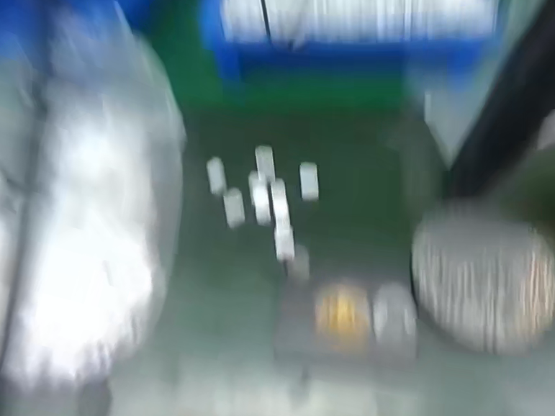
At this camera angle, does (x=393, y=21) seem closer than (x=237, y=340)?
No

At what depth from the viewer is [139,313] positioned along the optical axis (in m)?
0.363

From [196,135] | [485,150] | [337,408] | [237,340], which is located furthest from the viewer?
[196,135]

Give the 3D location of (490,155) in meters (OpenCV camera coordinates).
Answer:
(0.132, -0.033, 0.273)

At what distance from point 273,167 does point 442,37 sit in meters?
0.221

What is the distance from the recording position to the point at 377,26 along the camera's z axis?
17.85 inches

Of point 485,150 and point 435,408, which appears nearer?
point 485,150

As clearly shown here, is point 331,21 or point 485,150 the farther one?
point 331,21

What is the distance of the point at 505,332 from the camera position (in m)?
0.339

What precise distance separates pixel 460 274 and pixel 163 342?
249 mm

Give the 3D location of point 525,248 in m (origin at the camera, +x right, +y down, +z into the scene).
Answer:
(0.204, 0.033, 0.361)

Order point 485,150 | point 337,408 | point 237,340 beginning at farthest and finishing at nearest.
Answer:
point 237,340 → point 337,408 → point 485,150

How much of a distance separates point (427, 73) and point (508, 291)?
0.766 ft

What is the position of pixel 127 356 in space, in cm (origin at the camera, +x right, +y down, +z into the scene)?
(-11.8, 11.7, 35.0)

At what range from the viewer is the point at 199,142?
426mm

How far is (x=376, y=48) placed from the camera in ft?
1.500

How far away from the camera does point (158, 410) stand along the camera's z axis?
0.332 m

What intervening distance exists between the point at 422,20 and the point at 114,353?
16.75 inches

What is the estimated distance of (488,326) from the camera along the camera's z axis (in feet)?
1.123

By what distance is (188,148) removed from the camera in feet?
1.393

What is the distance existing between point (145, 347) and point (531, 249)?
0.324 m

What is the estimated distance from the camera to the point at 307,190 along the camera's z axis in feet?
1.384

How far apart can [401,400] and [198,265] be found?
19.7 centimetres
